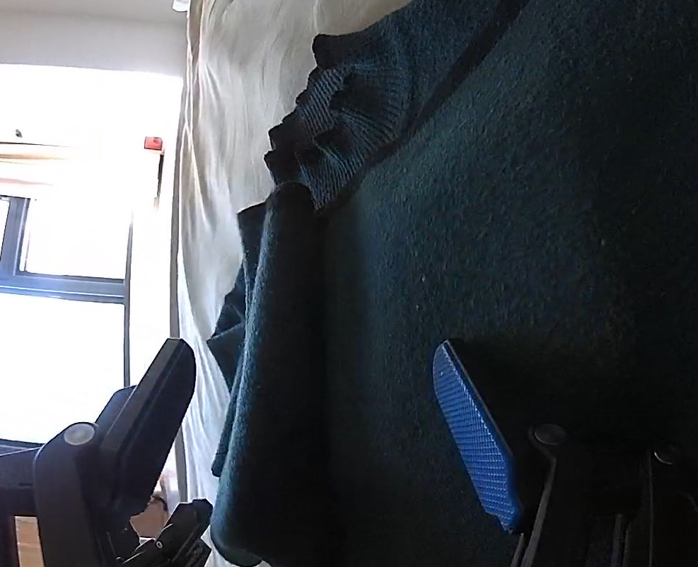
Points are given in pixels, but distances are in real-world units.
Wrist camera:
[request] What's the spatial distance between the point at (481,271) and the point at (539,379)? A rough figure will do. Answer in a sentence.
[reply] In the real scene, the point at (481,271) and the point at (539,379) are separated by 4 cm, point to point.
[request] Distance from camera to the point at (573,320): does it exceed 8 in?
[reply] No.
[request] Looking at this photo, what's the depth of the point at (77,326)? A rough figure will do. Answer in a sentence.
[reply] From where the picture was taken, the point at (77,326) is about 239 cm away.
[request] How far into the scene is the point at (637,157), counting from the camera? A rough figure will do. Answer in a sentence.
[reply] The range from the camera to the point at (637,157) is 9 cm.
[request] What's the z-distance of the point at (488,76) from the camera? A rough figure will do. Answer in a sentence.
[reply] From the lens, the point at (488,76) is about 13 cm away.
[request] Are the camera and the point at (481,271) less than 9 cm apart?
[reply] No.
